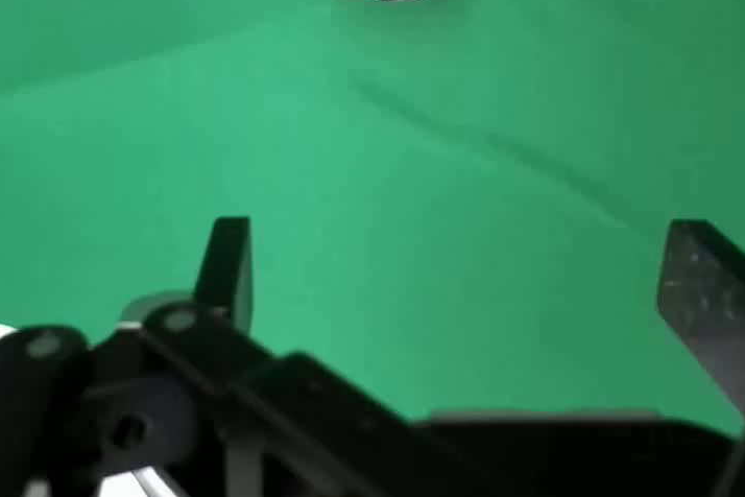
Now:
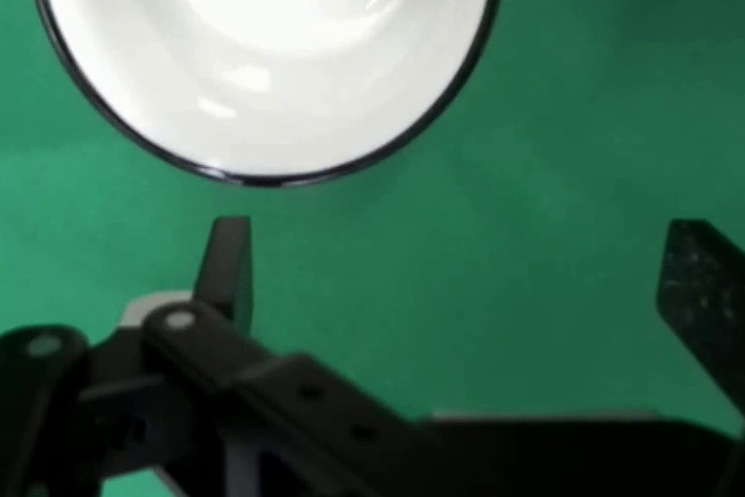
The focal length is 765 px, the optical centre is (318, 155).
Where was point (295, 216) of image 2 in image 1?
[424, 29]
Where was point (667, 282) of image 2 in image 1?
on the gripper
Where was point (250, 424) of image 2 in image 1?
on the gripper
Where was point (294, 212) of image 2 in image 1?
[423, 27]
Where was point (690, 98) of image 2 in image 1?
out of view
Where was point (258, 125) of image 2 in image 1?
out of view
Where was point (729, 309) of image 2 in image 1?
on the gripper
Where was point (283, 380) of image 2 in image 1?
on the gripper
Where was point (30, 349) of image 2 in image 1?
on the gripper
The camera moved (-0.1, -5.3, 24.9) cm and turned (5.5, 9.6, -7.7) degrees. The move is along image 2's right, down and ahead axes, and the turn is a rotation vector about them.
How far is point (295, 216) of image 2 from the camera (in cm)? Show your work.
Match in image 1: (424, 29)
Lens distortion: small
Without the rotation = (424, 29) rotated by (-5.5, -9.6, 7.7) degrees = (306, 111)
Disparity in y = 111 - 216 = -105 px
Pixels from centre = 111 - 155 = -44 px
Depth = (focal length × move down - pixels from centre × move ahead) / disparity = (765 × (-5.3) - (-44) × 24.9) / (-105) = (-4054.5 - (-1095.6)) / (-105) = -2958.9 / (-105) = 28.2 cm
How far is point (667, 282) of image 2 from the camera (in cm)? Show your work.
Match in image 1: it moves with the camera, so can't triangulate
Depth ≈ 16.0 cm
